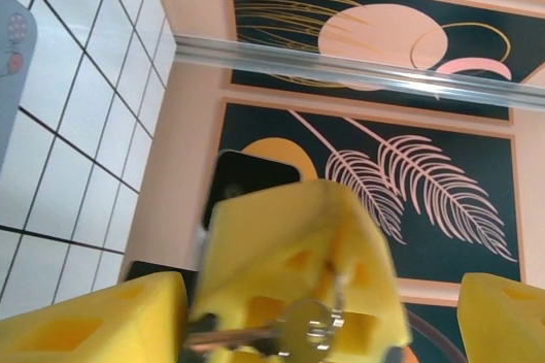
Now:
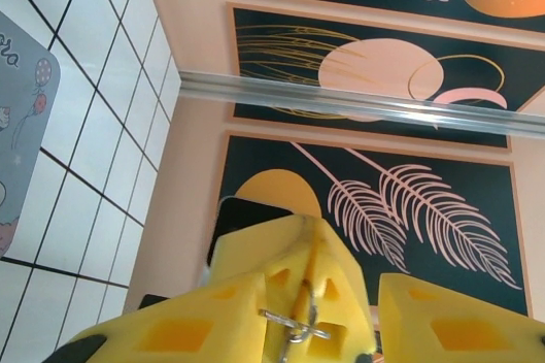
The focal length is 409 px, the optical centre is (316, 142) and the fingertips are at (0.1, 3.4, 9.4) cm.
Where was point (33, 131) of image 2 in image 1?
[9, 92]
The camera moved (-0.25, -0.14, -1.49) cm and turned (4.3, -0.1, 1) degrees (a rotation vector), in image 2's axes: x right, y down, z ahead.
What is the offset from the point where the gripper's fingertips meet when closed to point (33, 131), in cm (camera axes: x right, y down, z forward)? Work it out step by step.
In image 1: (9, 92)
Lens distortion: small
With the camera's turn undone = (9, 92) rotated by (-4.3, 0.1, -1) degrees = (11, 128)
Shift in x = 11 − 33 = -22 px
Pixels from centre = 11 − 316 = -305 px
Depth = (focal length × move right − pixels from centre × move ahead) ÷ shift = (409 × (-0.25) − (-305) × (-1.49)) ÷ (-22) = (-102.25 − 454.45) ÷ (-22) = -556.7 ÷ (-22) = 25.3 cm
Right of the camera ≈ -17.7 cm
Down from the camera ≈ -0.7 cm
Offset = (right, down, depth) − fingertips = (-17.7, -0.7, 25.3) − (0.1, 3.4, 9.4) = (-17.8, -4.1, 15.9) cm
Between the fingers? no
